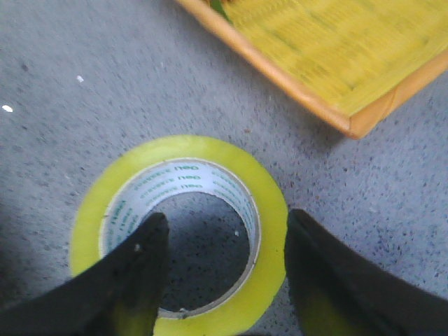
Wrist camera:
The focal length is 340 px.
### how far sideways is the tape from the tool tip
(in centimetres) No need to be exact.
left: 3 cm

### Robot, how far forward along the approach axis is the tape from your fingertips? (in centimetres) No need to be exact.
8 cm

